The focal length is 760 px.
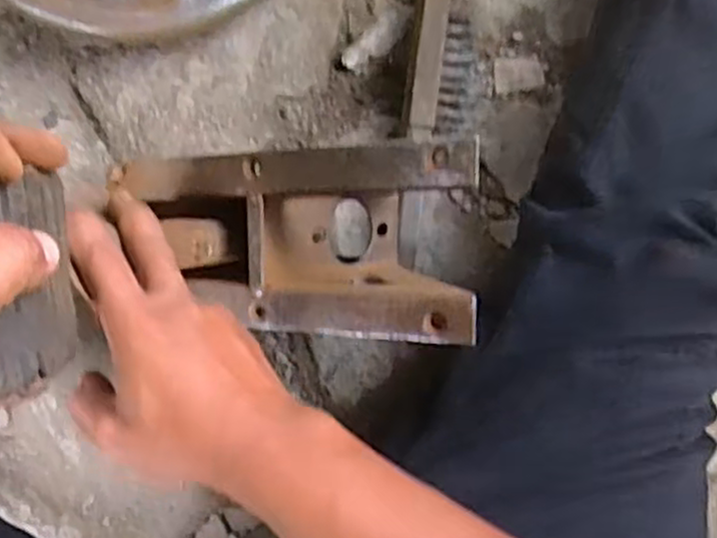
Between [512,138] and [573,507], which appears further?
[512,138]

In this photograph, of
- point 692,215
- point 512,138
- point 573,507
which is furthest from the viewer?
point 512,138

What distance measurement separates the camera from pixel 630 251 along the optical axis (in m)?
0.458

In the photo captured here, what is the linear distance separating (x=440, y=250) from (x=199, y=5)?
0.253 meters

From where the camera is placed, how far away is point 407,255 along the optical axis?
563 millimetres

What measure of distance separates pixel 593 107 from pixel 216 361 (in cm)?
32.6

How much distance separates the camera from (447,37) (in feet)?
1.942

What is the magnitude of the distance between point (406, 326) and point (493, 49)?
1.006 feet

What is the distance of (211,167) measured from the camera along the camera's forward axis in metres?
0.445

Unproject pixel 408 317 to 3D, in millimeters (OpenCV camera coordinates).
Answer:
(25, 26, 404)

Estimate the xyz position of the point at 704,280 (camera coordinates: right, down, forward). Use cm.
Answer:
(18.0, 0.8, 43.7)

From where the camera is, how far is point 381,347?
583 mm

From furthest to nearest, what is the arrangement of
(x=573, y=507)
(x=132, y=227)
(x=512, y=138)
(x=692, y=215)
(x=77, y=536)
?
(x=512, y=138) → (x=77, y=536) → (x=692, y=215) → (x=573, y=507) → (x=132, y=227)

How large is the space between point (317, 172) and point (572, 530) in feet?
0.765

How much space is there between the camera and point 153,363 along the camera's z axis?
322 mm

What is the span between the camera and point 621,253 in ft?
1.507

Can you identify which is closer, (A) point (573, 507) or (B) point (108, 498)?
(A) point (573, 507)

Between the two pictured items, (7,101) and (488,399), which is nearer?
(488,399)

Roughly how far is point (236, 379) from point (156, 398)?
3.6 centimetres

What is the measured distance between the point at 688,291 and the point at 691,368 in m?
0.041

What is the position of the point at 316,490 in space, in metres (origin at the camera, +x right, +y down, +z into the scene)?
(-0.016, 0.088, 0.296)

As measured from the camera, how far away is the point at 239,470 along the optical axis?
0.996 ft

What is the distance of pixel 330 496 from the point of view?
29.5 cm
